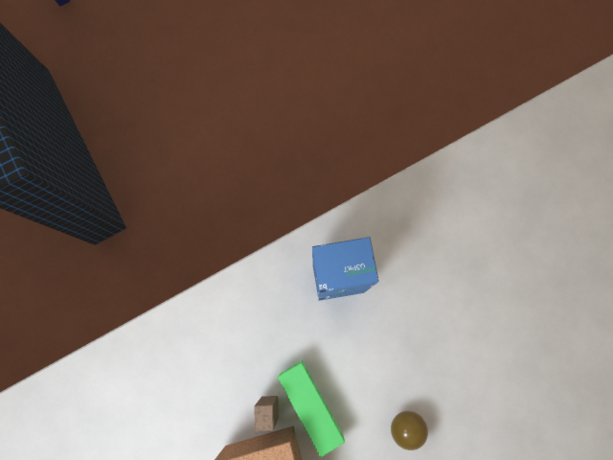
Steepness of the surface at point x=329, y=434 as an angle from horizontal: 0°
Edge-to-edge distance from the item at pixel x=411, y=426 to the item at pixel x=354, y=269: 120 millimetres
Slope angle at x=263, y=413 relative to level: 0°
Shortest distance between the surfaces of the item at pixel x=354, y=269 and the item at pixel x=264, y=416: 104 millimetres
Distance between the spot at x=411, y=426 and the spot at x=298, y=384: 112 millimetres
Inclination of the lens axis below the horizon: 78°
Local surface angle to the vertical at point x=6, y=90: 0°
